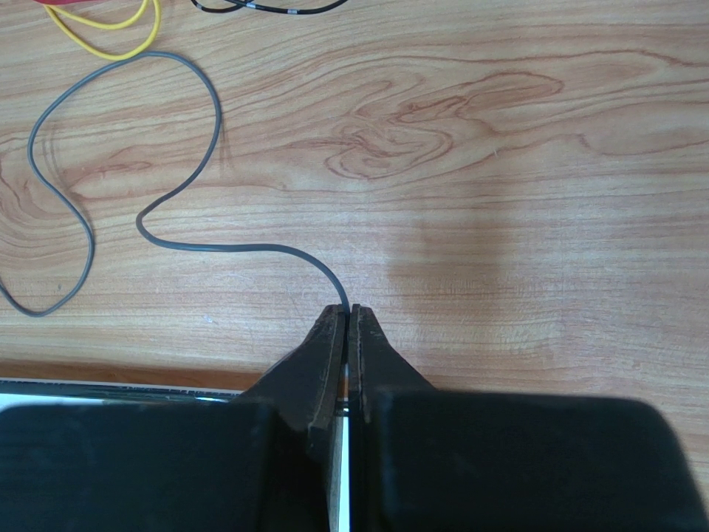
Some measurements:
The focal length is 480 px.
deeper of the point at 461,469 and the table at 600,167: The table at 600,167
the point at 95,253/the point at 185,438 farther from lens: The point at 95,253
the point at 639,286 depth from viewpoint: 16 cm
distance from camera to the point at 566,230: 16 cm
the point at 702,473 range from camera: 16 cm
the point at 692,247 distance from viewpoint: 15 cm
